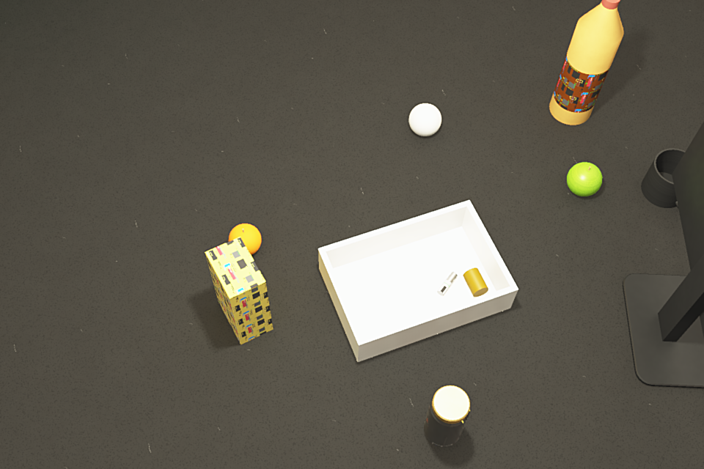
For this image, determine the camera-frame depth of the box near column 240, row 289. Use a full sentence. Looking through the camera, the box near column 240, row 289 is about 4.3 feet away.
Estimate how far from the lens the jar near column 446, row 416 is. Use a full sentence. In this image, the depth of the jar near column 446, row 416 is roughly 4.1 feet.
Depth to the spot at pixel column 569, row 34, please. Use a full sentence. Along the camera's viewing axis, the spot at pixel column 569, row 34 is 6.1 feet out.
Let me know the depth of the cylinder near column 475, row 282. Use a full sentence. Measured from the camera, the cylinder near column 475, row 282 is 4.9 feet away.
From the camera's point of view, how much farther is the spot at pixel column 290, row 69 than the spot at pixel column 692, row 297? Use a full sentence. Taking the spot at pixel column 692, row 297 as the reference, the spot at pixel column 290, row 69 is farther away by 1.5 feet.
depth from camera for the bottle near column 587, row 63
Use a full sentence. The depth of the bottle near column 587, row 63 is 5.1 feet.
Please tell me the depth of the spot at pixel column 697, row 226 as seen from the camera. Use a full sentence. The z-distance from the camera to the spot at pixel column 697, row 226 is 4.6 feet.
